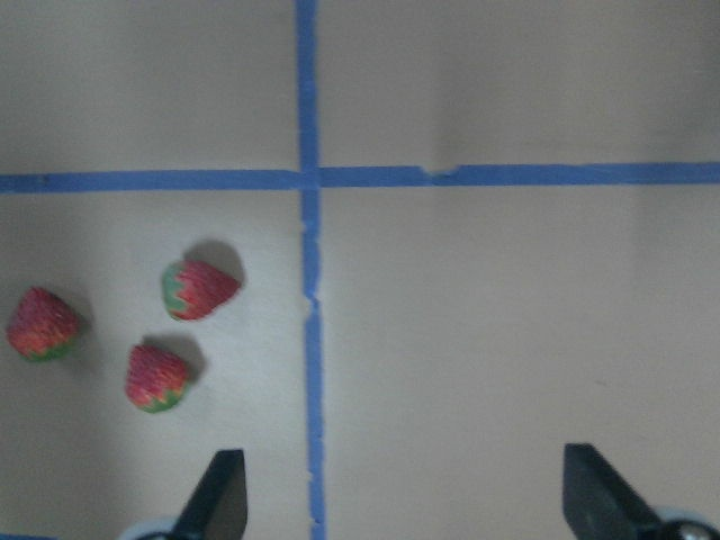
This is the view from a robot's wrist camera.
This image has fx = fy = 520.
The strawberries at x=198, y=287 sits 9.8 inches from the camera.
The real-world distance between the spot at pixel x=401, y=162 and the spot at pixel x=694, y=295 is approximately 6.2 inches.
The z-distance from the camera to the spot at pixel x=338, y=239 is 10.3 inches.
